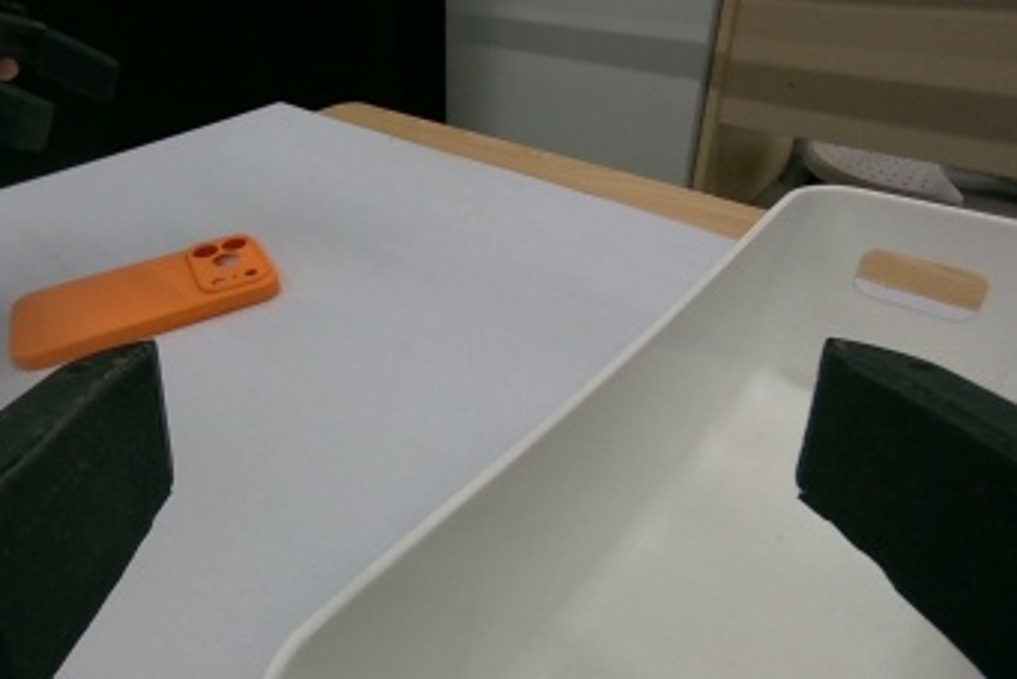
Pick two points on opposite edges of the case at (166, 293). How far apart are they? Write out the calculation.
Physical span ≈ 15.1 cm
Opposite edges: (9, 339), (273, 262)
Apparent span = √((273 - 9)² + (339 - 262)²) = 275 px
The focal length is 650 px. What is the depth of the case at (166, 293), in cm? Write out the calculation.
Distance from the camera = focal length × physical span / apparent span = 650 × 15.1 / 275 = 35.7 cm
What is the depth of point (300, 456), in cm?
28.4
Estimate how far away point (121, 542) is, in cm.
8.1
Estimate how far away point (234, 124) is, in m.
0.683
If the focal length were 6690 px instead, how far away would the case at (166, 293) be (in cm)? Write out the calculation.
Distance from the camera = focal length × physical span / apparent span = 6690 × 15.1 / 275 = 367.3 cm
